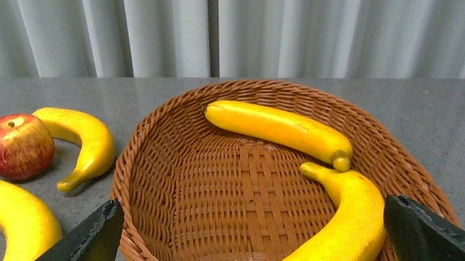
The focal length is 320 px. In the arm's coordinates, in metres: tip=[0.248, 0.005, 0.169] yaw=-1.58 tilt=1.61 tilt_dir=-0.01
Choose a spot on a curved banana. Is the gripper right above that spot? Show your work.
Curved banana: at (330, 259)
Where the gripper would land: below the image
Error right in the image: about 0.065 m
Error up in the image: about 0.074 m
Image right, in the arm's axes = (cos(yaw), sin(yaw)) = (cos(-1.58), sin(-1.58)) = (-0.009, -1.000)
Image up, in the arm's axes = (-sin(yaw), cos(yaw)) = (1.000, -0.009)
Move = error right * image right + error up * image up = 0.065 * (-0.009, -1.000) + 0.074 * (1.000, -0.009) = (0.073, -0.066) m
Target = tip + move = (0.248, 0.005) + (0.073, -0.066) = (0.321, -0.061) m
Distance to move = sqrt(0.073^2 + (-0.066)^2) = 0.098 m
Lined up (within 0.02 m)? 0.098 >= 0.02, so no
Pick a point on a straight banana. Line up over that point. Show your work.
Straight banana: at (277, 130)
Where the gripper would land: below the image
Error right in the image: about 0.060 m
Error up in the image: about 0.259 m
Image right, in the arm's axes = (cos(yaw), sin(yaw)) = (cos(-1.58), sin(-1.58)) = (-0.009, -1.000)
Image up, in the arm's axes = (-sin(yaw), cos(yaw)) = (1.000, -0.009)
Move = error right * image right + error up * image up = 0.060 * (-0.009, -1.000) + 0.259 * (1.000, -0.009) = (0.258, -0.062) m
Target = tip + move = (0.248, 0.005) + (0.258, -0.062) = (0.506, -0.057) m
Distance to move = sqrt(0.258^2 + (-0.062)^2) = 0.265 m
Lined up before the move (within 0.02 m)? 0.265 >= 0.02, so no
